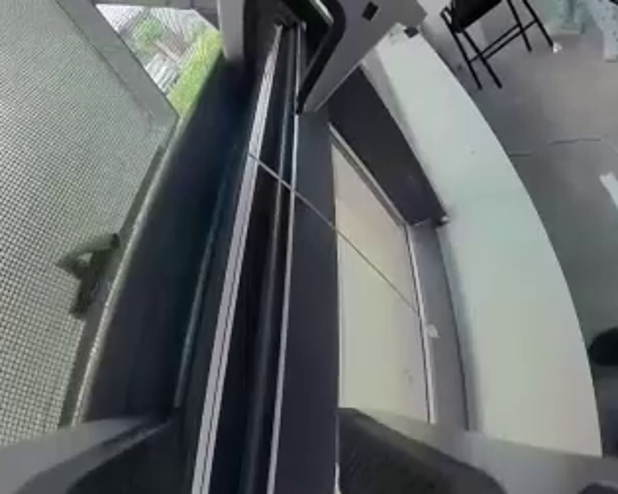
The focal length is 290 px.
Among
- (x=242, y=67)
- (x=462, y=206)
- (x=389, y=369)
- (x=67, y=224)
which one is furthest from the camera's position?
(x=462, y=206)

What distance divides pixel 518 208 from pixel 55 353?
111.5cm

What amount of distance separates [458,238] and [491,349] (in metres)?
0.34

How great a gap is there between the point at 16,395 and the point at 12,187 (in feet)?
0.86

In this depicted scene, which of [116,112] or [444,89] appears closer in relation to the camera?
[116,112]

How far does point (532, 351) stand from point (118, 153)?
0.98m

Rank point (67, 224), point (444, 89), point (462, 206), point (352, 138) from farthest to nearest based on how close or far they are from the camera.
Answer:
point (444, 89) → point (462, 206) → point (352, 138) → point (67, 224)

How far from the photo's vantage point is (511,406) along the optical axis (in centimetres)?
58.2

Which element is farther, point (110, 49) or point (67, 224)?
point (110, 49)

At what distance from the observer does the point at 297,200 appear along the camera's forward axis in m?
0.18

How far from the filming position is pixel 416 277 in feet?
2.77

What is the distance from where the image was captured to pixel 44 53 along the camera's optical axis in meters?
0.31

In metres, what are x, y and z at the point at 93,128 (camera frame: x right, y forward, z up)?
(-0.348, 0.396, 0.205)

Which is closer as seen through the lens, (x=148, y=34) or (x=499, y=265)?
(x=148, y=34)

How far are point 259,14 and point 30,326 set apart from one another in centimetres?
40.7

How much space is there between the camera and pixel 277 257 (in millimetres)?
169

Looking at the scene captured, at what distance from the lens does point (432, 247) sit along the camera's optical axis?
87.5cm

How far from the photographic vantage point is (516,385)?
60.2 cm

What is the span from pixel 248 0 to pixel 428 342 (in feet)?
2.55

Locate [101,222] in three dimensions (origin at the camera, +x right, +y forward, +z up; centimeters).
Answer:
(-31.6, 38.6, 4.3)

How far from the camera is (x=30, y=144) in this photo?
289 millimetres

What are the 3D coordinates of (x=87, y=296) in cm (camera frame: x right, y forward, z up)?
(-29.3, 32.3, -6.4)

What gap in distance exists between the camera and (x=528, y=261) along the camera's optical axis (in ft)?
2.40
